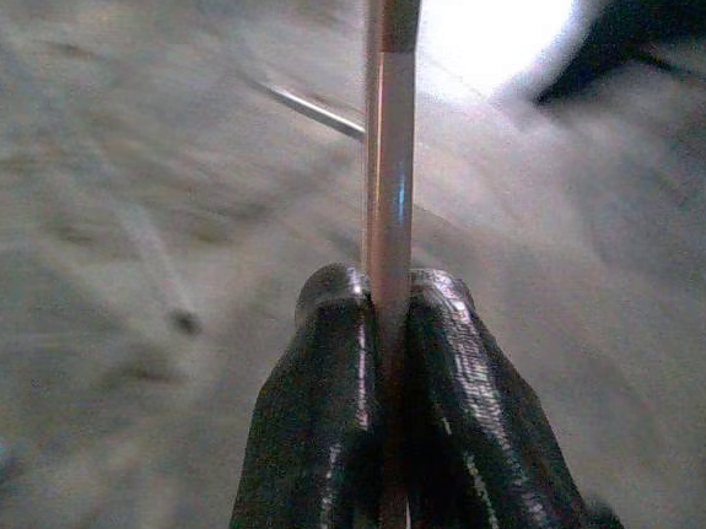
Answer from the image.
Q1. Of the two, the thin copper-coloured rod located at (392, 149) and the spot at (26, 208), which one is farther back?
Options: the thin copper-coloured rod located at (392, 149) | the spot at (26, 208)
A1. the spot at (26, 208)

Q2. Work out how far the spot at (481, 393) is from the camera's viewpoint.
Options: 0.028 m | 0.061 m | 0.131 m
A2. 0.061 m

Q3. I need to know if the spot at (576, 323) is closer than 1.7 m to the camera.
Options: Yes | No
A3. Yes

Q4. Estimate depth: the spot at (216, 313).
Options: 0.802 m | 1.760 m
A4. 0.802 m

